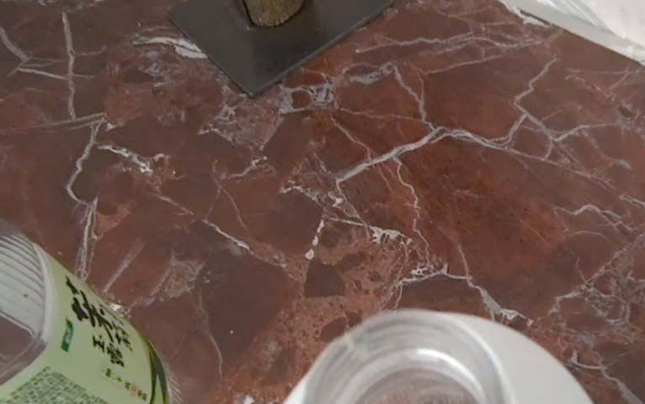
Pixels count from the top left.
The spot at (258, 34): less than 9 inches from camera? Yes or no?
No
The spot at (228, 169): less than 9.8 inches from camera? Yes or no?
No
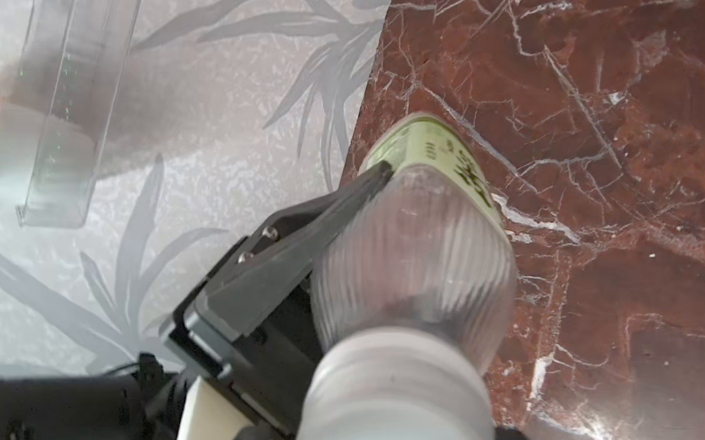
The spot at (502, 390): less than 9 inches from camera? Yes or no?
No
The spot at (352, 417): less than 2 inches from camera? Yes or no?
No
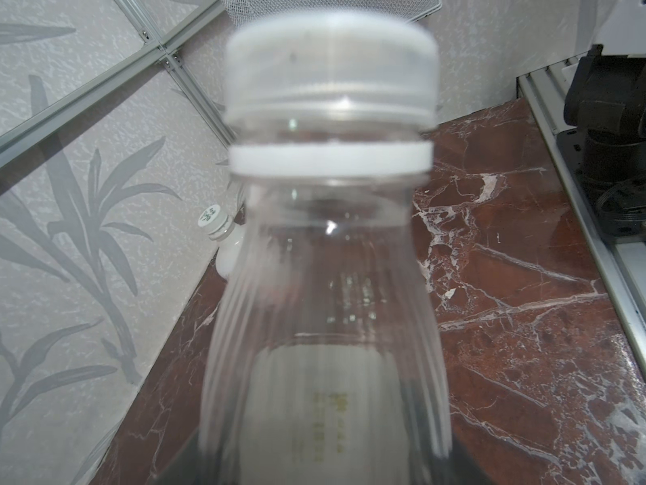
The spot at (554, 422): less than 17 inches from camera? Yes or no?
Yes
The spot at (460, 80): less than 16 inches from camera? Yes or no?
No
